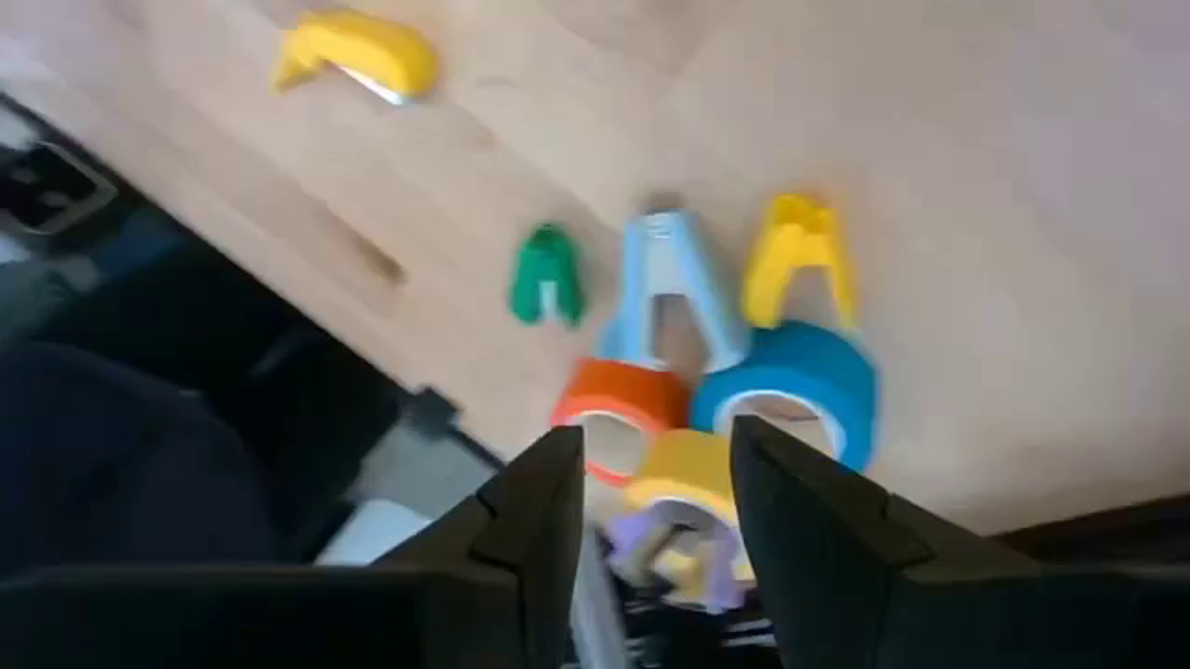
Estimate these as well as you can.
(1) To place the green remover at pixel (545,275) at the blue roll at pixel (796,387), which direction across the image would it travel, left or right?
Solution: right
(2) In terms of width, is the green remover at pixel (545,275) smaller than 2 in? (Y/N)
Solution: Y.
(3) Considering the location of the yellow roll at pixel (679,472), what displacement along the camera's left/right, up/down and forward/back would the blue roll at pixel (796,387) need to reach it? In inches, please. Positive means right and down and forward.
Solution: [-1.4, +1.3, +0.8]
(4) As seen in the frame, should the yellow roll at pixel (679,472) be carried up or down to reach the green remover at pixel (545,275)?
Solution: up
